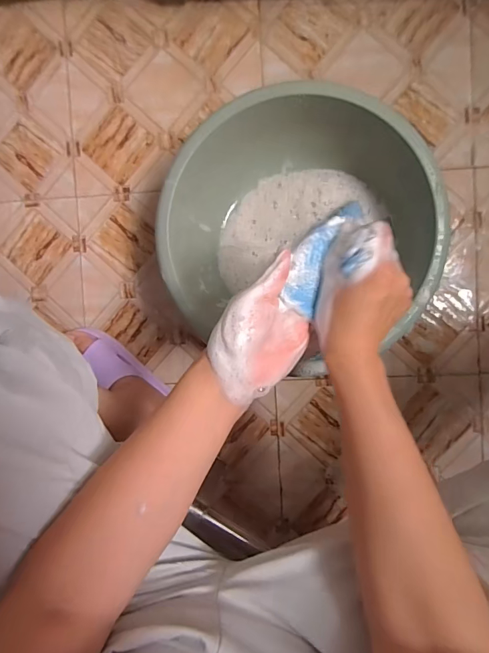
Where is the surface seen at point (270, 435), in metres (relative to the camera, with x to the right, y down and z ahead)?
(0.039, 0.168, 0.609)

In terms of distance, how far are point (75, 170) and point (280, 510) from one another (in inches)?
24.23

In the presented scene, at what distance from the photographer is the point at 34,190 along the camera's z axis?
24.64 inches

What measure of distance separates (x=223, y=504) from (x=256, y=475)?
8.0 cm

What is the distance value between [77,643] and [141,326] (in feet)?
1.396

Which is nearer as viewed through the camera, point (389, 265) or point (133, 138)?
point (389, 265)

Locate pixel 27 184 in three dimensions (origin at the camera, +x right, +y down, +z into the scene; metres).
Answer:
(-0.343, -0.224, 0.626)

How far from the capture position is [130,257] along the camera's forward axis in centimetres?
62.1

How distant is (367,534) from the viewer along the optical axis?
0.985 ft

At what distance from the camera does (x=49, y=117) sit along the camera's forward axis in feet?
2.017

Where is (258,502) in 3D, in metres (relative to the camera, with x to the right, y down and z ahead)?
(0.022, 0.272, 0.614)

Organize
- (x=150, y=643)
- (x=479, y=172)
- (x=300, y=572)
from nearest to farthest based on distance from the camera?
(x=150, y=643) → (x=300, y=572) → (x=479, y=172)

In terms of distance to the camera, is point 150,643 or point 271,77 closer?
point 150,643

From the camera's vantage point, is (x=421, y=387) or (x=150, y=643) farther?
(x=421, y=387)

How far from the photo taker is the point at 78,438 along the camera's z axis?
32.5 centimetres

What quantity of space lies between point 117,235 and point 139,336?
16.2 cm

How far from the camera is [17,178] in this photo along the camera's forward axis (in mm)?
625

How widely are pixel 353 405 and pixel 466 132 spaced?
47.2 centimetres

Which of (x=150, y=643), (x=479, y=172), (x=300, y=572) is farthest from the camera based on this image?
(x=479, y=172)

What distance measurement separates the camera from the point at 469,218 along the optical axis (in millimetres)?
579

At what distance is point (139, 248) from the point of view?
618 mm

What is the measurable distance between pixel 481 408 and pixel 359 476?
1.221ft

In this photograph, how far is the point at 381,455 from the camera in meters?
0.311
